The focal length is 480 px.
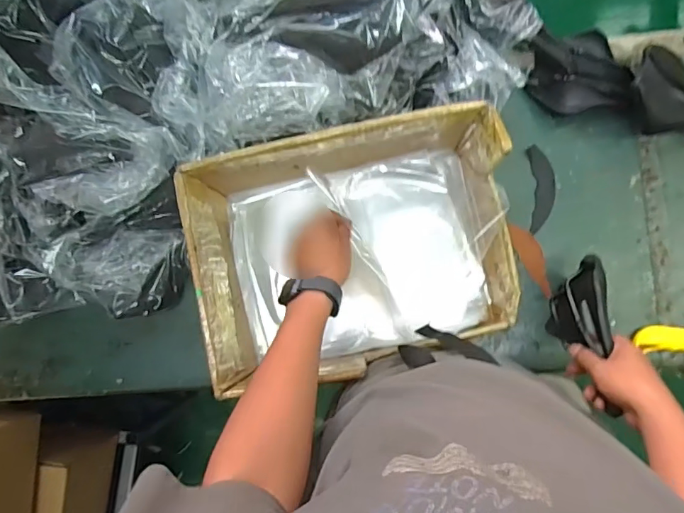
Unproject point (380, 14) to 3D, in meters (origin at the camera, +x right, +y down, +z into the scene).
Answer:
(0.050, -0.312, 0.616)

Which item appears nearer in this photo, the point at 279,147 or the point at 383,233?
the point at 279,147

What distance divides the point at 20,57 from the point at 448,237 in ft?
2.050

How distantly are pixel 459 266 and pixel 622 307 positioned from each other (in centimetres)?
26.4

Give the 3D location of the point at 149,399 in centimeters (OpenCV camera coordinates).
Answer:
(-52.5, 38.9, 130.2)

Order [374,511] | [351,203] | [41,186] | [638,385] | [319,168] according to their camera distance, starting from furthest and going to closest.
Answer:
[351,203] → [319,168] → [41,186] → [638,385] → [374,511]

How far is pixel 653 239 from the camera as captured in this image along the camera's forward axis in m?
0.760

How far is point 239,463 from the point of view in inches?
16.37

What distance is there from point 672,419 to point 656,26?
3.228 ft

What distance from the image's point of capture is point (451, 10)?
0.740m

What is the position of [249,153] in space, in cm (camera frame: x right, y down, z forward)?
(-11.6, -13.0, 60.0)

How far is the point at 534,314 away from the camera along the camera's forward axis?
761mm

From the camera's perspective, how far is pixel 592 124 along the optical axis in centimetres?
78.1

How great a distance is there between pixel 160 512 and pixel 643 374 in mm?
520

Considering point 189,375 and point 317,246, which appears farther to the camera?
point 189,375

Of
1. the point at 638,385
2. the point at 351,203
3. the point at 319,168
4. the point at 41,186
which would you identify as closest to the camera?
the point at 638,385

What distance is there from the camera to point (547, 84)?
2.539 ft

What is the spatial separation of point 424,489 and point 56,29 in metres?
0.643

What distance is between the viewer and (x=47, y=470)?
0.878m

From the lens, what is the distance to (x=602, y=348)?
2.067 ft

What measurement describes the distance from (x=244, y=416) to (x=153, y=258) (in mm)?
386

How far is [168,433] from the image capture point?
1.366 m

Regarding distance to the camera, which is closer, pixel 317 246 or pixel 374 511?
pixel 374 511
